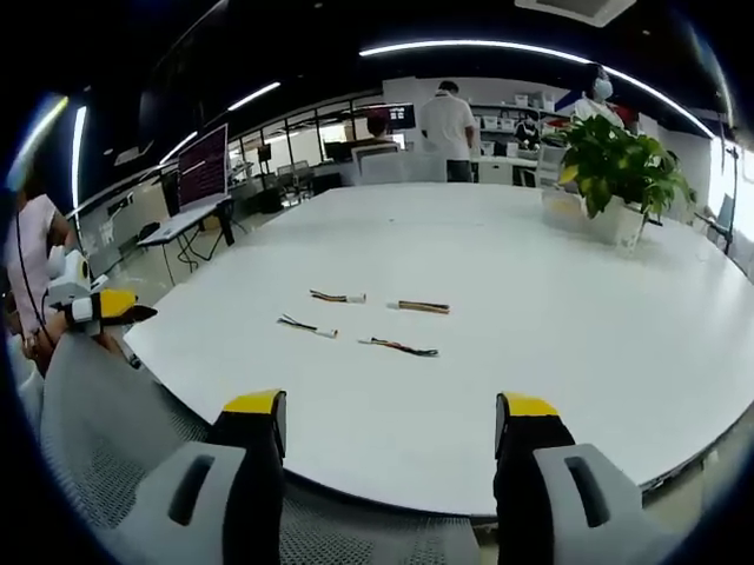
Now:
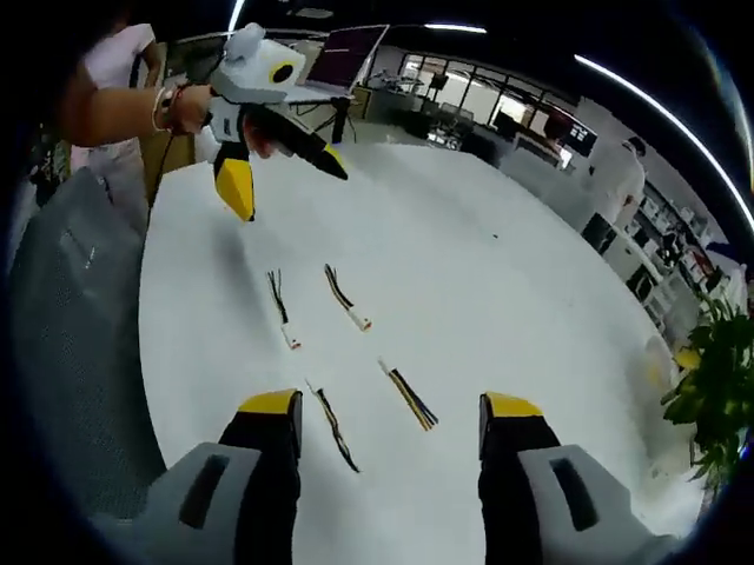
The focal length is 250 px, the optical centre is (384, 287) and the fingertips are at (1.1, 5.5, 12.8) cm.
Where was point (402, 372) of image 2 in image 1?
[407, 299]
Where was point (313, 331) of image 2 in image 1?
[338, 321]
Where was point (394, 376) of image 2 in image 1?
[404, 304]
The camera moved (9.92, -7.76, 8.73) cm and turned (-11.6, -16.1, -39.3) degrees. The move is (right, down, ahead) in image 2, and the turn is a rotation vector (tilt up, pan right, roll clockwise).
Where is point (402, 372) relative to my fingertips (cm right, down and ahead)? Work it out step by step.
In image 1: (407, 299)
Lens distortion: small
With the camera's turn undone = (407, 299) rotated by (11.6, 16.1, 39.3) degrees = (480, 288)
Disparity in y = 288 − 372 = -84 px
Pixels from centre = 288 − 287 = 1 px
Depth = (focal length × move down − pixels from centre × move ahead) / disparity = (250 × (-7.76) − 1 × 8.73) / (-84) = (-1940 − 8.73) / (-84) = -1948.73 / (-84) = 23.2 cm
Right of the camera ≈ 1.7 cm
Down from the camera ≈ 8.3 cm
From the fingertips = (right, down, depth) − fingertips = (1.7, 8.3, 23.2) − (1.1, 5.5, 12.8) = (0.6, 2.8, 10.4) cm
Between the fingers? no
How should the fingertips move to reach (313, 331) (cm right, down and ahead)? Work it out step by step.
In image 1: (338, 321)
Lens distortion: small
With the camera's turn undone = (338, 321) rotated by (11.6, 16.1, 39.3) degrees = (410, 260)
Disparity in x = 410 − 313 = 97 px
Pixels from centre = 410 − 384 = 26 px
Depth = (focal length × move right − pixels from centre × move ahead) / disparity = (250 × 9.92 − 26 × 8.73) / 97 = (2480 − 226.98) / 97 = 2253.02 / 97 = 23.2 cm
Right of the camera ≈ -6.9 cm
Down from the camera ≈ 4.3 cm
From the fingertips = (right, down, depth) − fingertips = (-6.9, 4.3, 23.2) − (1.1, 5.5, 12.8) = (-8.0, -1.2, 10.4) cm
Between the fingers? no
